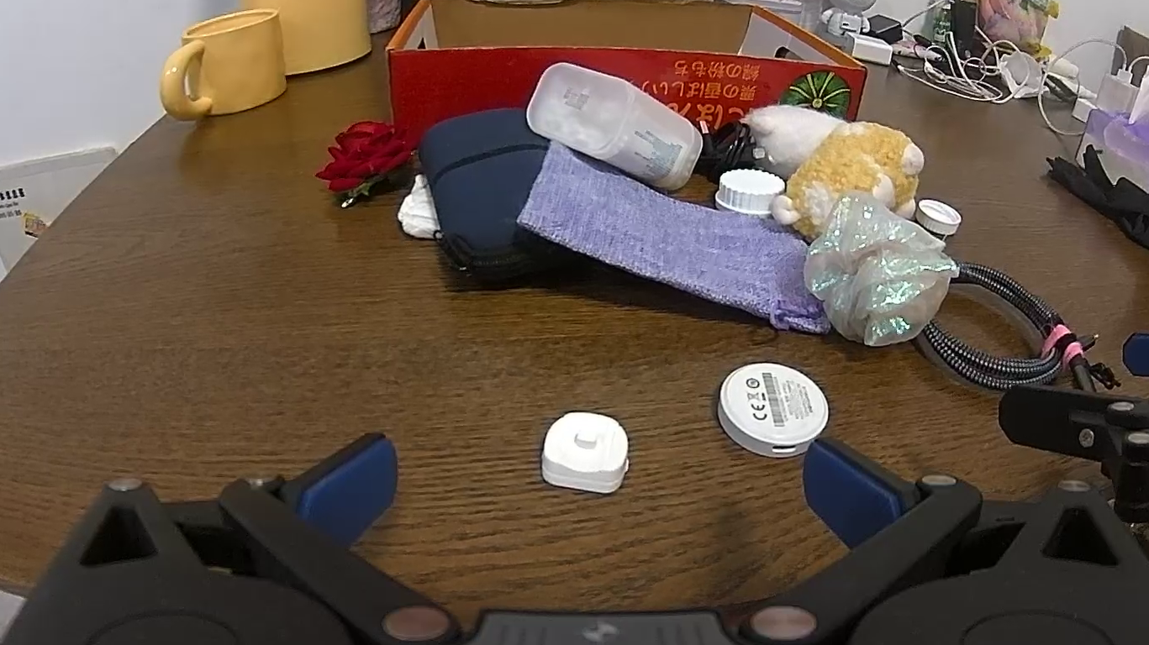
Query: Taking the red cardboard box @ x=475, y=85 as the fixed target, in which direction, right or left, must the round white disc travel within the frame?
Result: left
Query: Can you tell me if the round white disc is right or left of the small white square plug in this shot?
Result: right
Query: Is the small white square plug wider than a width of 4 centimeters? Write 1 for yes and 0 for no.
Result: 0
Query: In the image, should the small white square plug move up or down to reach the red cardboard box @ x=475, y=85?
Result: up
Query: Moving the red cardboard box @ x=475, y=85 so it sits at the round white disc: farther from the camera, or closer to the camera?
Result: closer
